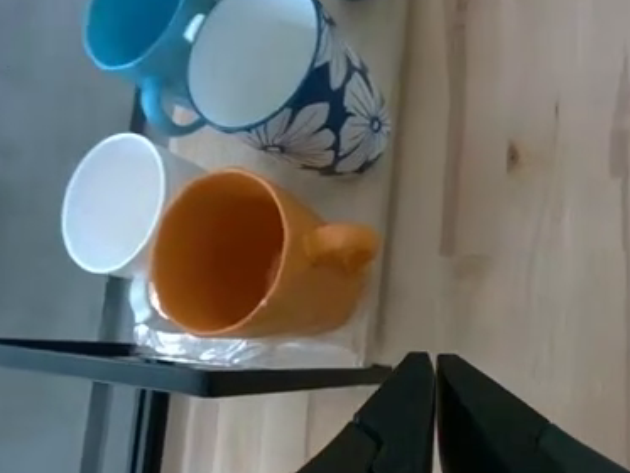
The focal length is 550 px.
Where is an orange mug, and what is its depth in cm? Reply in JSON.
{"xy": [244, 259], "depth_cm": 33.7}
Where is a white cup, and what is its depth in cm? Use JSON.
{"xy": [114, 208], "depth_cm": 32.3}
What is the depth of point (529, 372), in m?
0.34
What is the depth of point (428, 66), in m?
0.40
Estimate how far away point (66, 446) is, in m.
1.72
